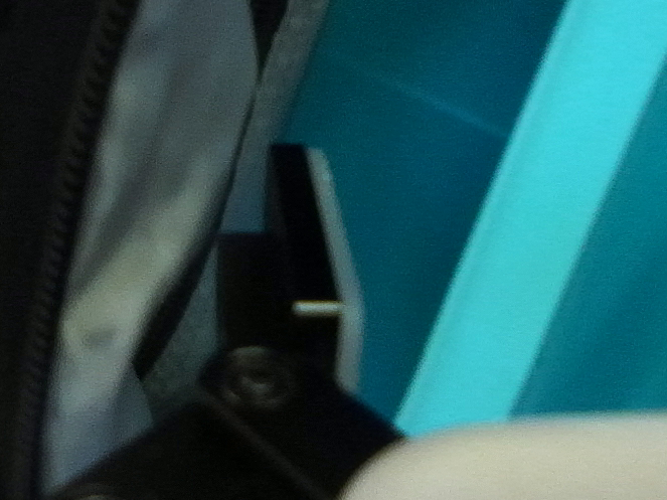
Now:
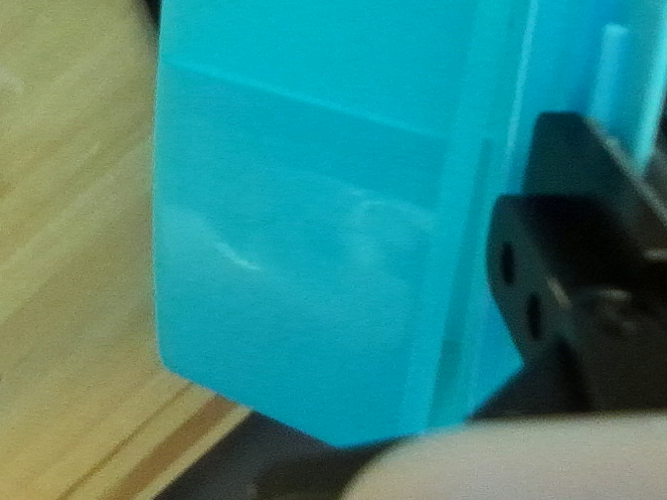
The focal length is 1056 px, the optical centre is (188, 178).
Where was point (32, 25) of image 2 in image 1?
out of view
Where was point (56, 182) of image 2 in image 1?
out of view
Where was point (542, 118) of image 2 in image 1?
moved
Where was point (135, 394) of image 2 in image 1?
out of view
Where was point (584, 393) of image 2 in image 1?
on the gripper
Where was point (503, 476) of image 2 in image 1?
on the gripper
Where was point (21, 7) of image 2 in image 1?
out of view
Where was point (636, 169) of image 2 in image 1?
on the gripper
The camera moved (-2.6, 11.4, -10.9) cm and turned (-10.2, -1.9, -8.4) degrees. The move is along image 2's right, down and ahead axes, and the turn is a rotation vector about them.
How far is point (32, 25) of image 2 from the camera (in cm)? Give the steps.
In image 1: out of view, so can't triangulate
Depth ~ 37.2 cm
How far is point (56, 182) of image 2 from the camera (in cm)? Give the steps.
In image 1: out of view, so can't triangulate
Depth ~ 42.5 cm
